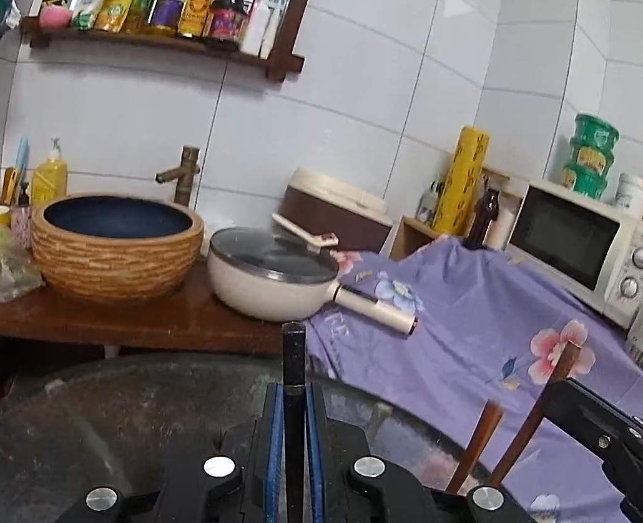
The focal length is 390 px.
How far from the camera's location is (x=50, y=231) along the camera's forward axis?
548 mm

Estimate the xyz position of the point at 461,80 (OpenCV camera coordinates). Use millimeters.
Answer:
(501, -648, 1197)

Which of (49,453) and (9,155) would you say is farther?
(9,155)

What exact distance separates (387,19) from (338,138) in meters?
0.435

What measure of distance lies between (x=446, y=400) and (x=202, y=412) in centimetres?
48.0

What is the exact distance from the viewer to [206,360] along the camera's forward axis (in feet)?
1.963

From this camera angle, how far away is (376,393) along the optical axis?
73.2 cm

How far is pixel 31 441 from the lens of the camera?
32.0 centimetres

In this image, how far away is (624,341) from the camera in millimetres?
628

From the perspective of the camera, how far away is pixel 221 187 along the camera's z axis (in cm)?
103.8

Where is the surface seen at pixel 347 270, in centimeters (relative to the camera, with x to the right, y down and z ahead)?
(6.0, 2.1, 88.1)

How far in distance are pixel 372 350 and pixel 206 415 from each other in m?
0.395

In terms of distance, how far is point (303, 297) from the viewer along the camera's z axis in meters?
0.741

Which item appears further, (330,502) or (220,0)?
(220,0)

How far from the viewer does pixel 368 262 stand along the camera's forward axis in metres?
0.930

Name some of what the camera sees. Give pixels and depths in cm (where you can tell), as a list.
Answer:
- lidded cream pot (273, 274): 70.5 cm
- round glass table (60, 455)
- woven basin (117, 243): 57.9 cm
- wooden counter (98, 321): 58.9 cm
- microwave (585, 249): 78.6 cm
- purple flowered cloth (472, 324): 87.5 cm

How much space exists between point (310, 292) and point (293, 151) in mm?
512

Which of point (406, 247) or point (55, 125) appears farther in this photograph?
point (406, 247)
